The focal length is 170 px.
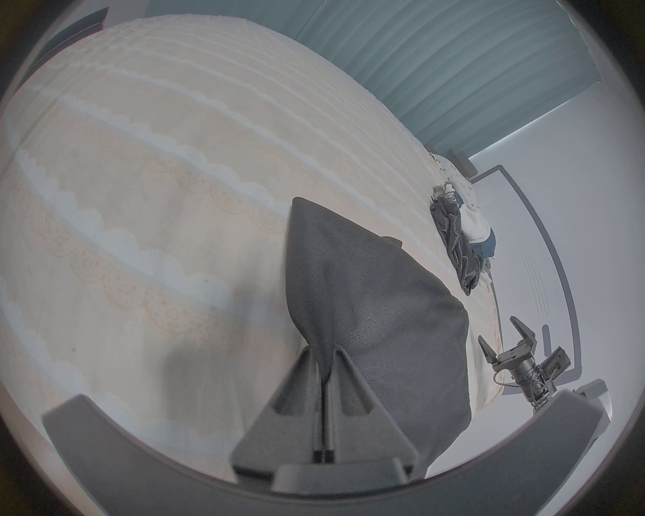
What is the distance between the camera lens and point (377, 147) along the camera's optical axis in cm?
31.5

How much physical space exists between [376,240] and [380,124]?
512 millimetres

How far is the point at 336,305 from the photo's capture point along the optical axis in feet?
0.383

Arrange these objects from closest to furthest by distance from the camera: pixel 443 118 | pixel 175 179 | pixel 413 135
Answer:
1. pixel 175 179
2. pixel 413 135
3. pixel 443 118

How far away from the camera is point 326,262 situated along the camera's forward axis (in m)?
0.122

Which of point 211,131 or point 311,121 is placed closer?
point 211,131

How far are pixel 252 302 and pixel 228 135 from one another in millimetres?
138

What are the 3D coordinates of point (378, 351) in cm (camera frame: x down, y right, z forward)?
(7.8, 4.7, 13.0)

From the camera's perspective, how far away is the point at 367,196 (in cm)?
20.9

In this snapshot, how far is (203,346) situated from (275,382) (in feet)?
0.142

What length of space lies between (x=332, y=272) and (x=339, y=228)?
40mm

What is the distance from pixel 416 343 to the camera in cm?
16.1

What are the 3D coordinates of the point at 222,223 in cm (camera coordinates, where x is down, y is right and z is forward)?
(-2.1, -6.1, 9.7)

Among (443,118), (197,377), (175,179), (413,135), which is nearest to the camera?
(197,377)

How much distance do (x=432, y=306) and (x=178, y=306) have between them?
24.8cm

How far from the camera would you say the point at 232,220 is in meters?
0.101

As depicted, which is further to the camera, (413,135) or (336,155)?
(413,135)

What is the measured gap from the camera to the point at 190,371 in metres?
0.061

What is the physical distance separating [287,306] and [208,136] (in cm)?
14.7

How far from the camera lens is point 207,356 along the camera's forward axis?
68mm

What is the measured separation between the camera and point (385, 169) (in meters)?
0.291

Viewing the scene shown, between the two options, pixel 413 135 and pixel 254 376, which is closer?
pixel 254 376

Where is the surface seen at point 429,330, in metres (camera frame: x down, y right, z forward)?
(0.088, 0.129, 0.179)
